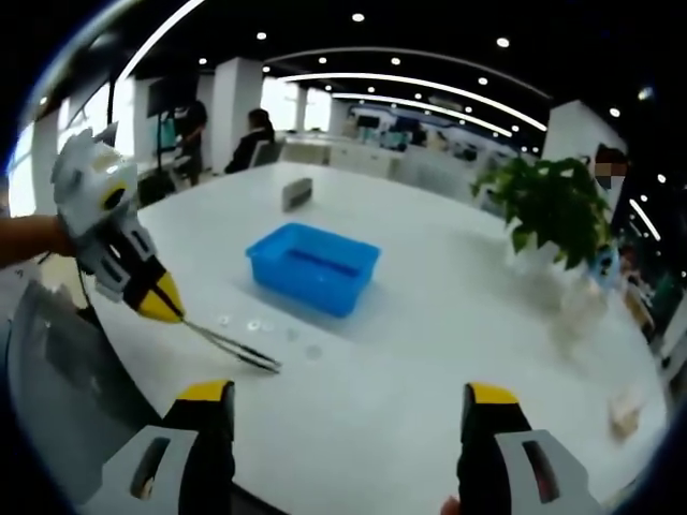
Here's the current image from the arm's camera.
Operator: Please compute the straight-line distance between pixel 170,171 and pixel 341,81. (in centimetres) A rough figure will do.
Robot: 498 centimetres.
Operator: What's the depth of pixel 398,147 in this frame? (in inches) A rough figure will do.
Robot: 187 inches.
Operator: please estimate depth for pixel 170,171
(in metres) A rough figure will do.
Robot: 1.55 metres.
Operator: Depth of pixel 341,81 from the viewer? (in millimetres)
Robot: 4248 millimetres.
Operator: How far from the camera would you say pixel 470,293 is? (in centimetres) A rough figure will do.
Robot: 38 centimetres.
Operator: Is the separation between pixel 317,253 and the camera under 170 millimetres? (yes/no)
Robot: No.
